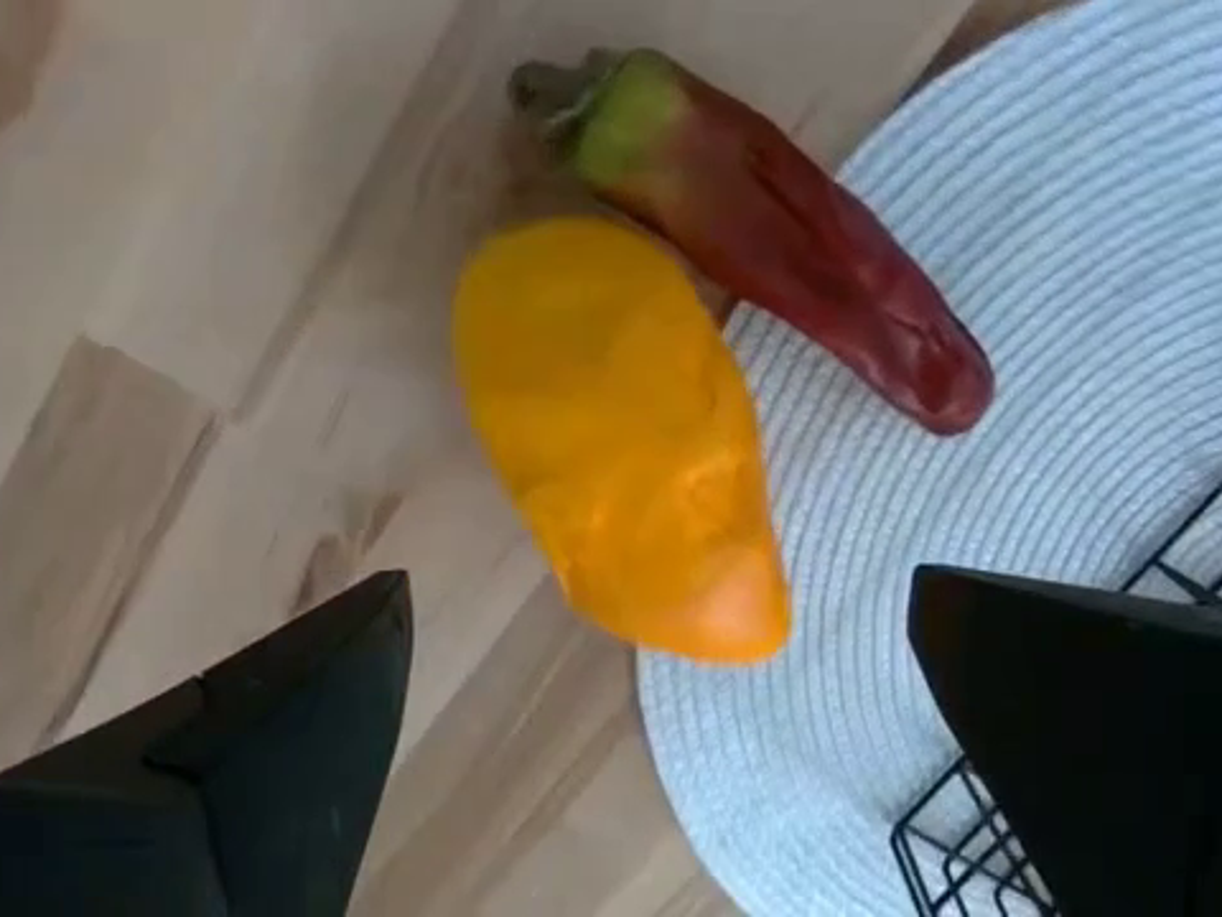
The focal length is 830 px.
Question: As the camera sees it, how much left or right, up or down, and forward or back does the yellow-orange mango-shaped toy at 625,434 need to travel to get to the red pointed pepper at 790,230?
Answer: right by 1.5 inches, up by 1.8 inches, forward by 0.6 inches

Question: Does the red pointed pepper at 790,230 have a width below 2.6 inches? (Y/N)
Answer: Y

